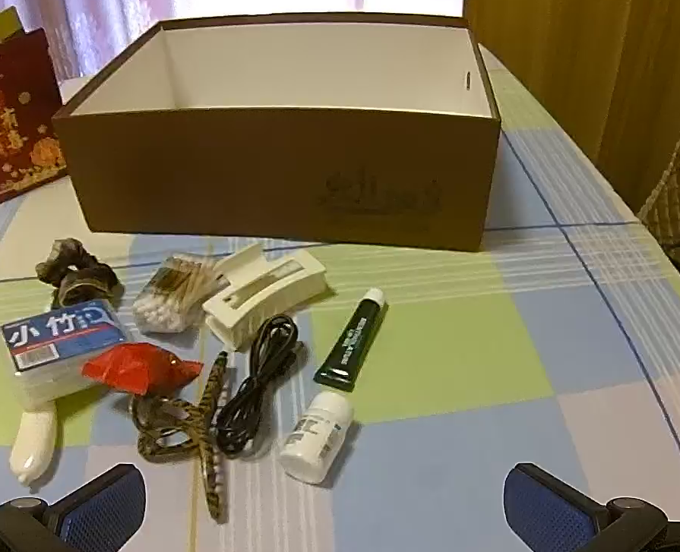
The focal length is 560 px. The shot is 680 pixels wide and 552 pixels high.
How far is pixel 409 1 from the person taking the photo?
1058 mm

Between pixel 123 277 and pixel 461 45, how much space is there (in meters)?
0.408

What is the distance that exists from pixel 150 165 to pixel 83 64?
1.339m

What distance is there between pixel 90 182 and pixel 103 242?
57mm

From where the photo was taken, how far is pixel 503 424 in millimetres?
322

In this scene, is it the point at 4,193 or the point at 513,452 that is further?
the point at 4,193

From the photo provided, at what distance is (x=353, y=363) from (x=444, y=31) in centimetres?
38.3

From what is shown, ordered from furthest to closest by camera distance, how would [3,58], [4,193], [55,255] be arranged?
[4,193], [3,58], [55,255]

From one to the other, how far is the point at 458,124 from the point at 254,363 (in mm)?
207

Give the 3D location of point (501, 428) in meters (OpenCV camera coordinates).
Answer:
(0.097, 0.090, 0.321)

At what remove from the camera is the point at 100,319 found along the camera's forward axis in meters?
0.352

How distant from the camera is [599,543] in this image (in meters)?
0.071

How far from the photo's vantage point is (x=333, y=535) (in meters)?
0.274

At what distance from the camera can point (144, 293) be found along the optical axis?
1.229 feet

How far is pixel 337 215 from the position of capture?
435mm

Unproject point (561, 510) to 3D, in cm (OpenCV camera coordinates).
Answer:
(4.3, 4.4, 9.6)

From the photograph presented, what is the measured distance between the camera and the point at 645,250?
1.457 feet

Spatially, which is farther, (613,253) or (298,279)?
(613,253)

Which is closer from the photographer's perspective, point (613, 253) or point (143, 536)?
point (143, 536)

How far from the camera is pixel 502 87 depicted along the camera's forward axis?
0.683 meters

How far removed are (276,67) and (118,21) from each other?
114.2cm

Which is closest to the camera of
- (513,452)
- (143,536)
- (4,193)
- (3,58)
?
(143,536)

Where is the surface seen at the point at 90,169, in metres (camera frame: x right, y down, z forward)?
(-0.202, -0.091, 0.428)
